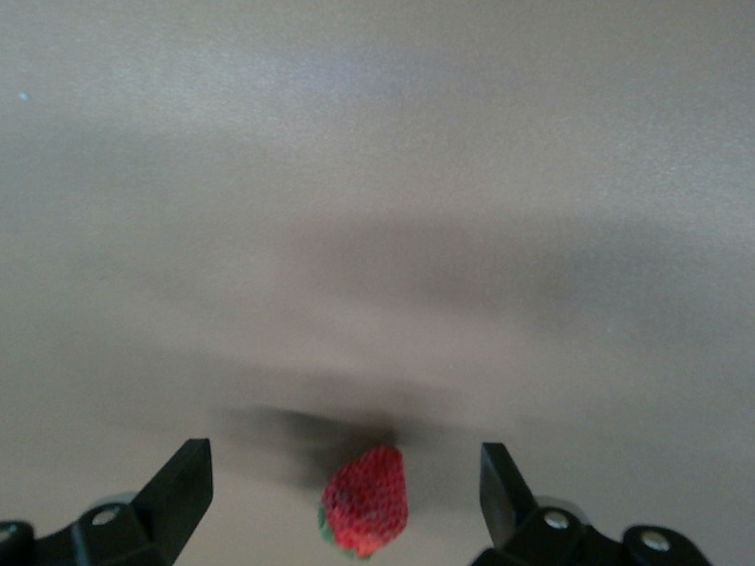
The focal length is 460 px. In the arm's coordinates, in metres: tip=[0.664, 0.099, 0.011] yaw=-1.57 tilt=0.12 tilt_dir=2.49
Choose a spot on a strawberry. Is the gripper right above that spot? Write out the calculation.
Strawberry: pixel (367, 517)
Going straight down, the gripper lands at: (354, 434)
Offset right in the image: about 0.007 m
Offset up in the image: about -0.016 m
Image right, in the arm's axes = (cos(yaw), sin(yaw)) = (cos(-1.57), sin(-1.57)) = (0.001, -1.000)
Image up, in the arm's axes = (-sin(yaw), cos(yaw)) = (1.000, 0.001)
Move = offset right * image right + offset up * image up = 0.007 * (0.001, -1.000) + (-0.016) * (1.000, 0.001) = (-0.016, -0.007) m
Target = tip + move = (0.664, 0.099) + (-0.016, -0.007) = (0.648, 0.092) m
Length of the move = sqrt((-0.016)^2 + (-0.007)^2) = 0.017 m
Lined up (within 0.02 m)? 0.017 < 0.02, so yes
